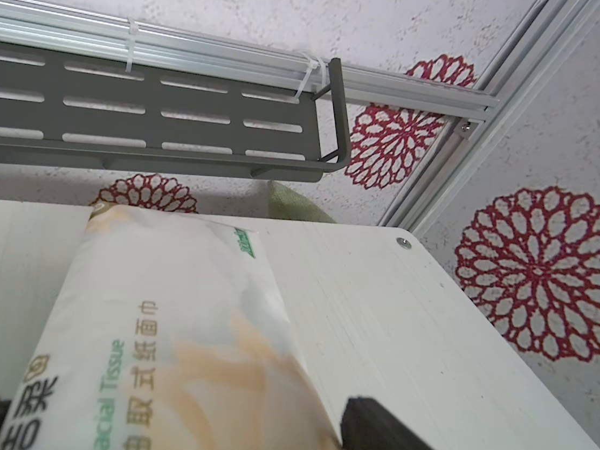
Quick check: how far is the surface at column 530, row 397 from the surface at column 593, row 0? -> I get 46.4 cm.
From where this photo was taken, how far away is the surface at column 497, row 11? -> 47.7 cm from the camera.
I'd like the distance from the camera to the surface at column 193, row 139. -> 31.3 cm.
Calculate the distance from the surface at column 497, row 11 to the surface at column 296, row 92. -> It comes to 24.9 cm.
